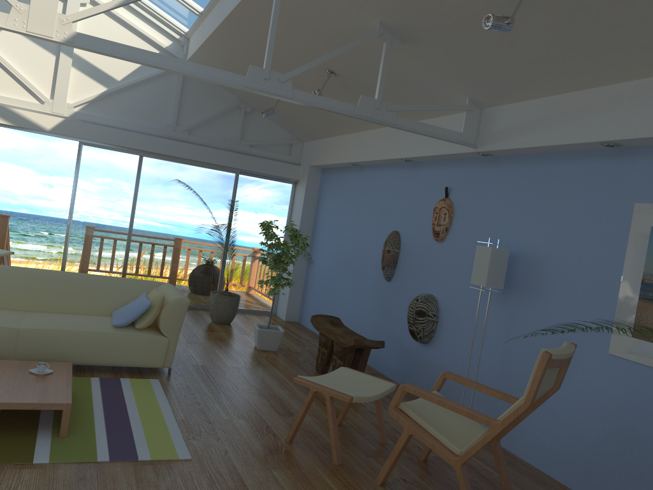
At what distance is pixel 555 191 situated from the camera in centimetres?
405

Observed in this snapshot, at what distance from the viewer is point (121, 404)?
3.81 meters

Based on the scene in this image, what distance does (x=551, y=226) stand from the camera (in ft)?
13.2

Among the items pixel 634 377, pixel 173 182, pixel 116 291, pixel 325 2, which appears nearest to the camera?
pixel 634 377

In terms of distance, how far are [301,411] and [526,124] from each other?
2573 mm

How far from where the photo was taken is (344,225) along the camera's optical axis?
7078 mm

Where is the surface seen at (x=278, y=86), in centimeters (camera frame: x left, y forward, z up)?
(33, 388, 109)

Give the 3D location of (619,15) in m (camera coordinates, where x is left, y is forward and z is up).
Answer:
(-1.52, 2.94, 1.19)

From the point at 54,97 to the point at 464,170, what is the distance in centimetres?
498

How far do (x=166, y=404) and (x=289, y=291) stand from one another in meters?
4.08

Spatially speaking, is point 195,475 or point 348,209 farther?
point 348,209

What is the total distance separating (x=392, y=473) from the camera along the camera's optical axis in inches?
135

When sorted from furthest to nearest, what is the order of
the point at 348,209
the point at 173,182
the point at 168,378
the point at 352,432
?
1. the point at 173,182
2. the point at 348,209
3. the point at 168,378
4. the point at 352,432

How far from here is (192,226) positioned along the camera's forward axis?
7.68 meters

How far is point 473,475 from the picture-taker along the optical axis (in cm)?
359

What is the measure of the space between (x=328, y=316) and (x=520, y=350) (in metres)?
2.20

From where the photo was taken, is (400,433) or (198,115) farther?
(198,115)

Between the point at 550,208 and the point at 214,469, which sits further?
the point at 550,208

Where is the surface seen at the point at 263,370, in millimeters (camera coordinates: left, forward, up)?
(583, 5247, -1163)

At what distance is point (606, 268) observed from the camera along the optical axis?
359 cm

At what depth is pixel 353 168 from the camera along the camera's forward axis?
7.06m

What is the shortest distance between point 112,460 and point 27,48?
563 cm

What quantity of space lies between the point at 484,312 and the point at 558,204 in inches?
42.0
